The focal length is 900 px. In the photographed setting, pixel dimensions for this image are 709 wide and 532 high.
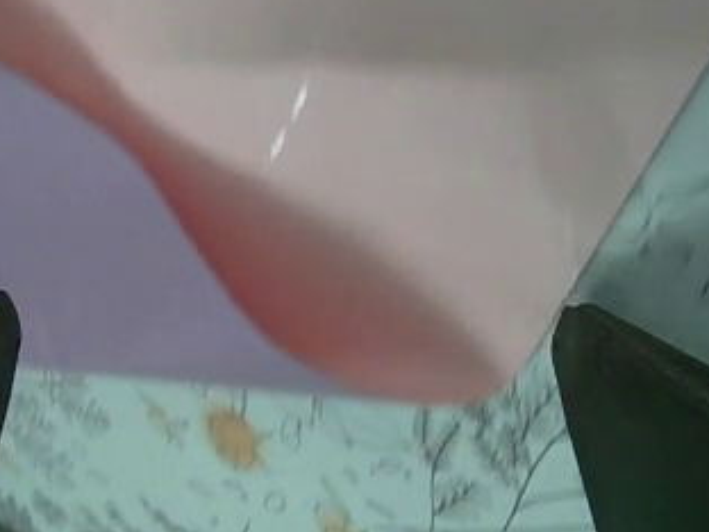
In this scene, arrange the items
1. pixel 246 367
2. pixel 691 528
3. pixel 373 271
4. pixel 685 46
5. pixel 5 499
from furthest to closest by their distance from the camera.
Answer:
pixel 5 499, pixel 246 367, pixel 373 271, pixel 685 46, pixel 691 528

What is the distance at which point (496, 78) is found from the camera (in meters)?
0.14

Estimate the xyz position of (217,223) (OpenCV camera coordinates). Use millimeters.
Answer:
(-31, -10, 199)

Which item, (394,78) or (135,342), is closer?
(394,78)

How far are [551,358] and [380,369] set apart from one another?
0.133ft

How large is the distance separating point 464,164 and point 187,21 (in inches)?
2.54

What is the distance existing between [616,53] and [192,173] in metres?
0.10

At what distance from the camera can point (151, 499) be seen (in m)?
0.28

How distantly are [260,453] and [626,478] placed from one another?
0.418 feet

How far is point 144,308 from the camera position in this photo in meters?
0.23

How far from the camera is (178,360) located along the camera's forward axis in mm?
231

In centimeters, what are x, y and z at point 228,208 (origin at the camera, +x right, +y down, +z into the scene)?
(-2.8, -1.3, 19.4)

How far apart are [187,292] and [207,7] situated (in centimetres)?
7.4

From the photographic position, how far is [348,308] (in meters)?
0.19

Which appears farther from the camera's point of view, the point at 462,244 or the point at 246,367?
the point at 246,367

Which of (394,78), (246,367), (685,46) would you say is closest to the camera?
(685,46)

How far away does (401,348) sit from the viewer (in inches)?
7.28

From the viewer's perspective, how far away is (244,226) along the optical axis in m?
0.19

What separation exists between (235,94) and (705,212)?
0.09 metres

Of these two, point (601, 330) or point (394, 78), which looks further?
point (394, 78)

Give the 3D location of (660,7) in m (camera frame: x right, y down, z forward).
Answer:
(0.042, -0.036, 0.124)

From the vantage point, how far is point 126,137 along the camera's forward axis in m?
0.20

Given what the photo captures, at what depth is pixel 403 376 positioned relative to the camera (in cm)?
18.8
